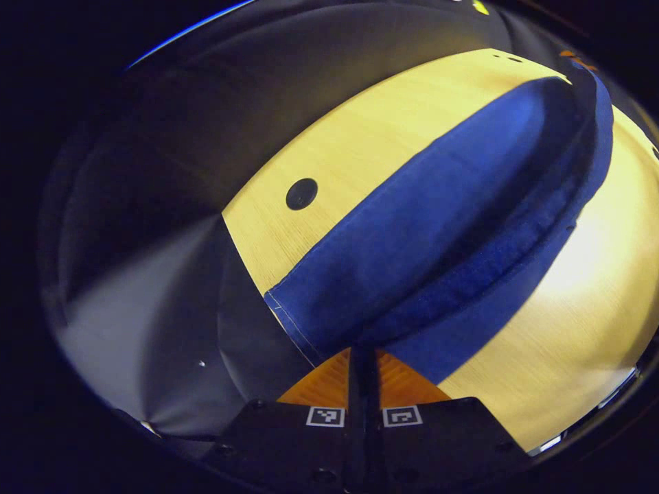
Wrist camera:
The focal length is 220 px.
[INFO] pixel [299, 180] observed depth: 331 millimeters.
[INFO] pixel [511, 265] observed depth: 157 millimeters.
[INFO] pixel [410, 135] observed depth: 266 millimeters.
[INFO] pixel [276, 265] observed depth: 305 millimeters.
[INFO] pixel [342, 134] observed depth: 323 millimeters.
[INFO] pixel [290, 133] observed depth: 342 millimeters.
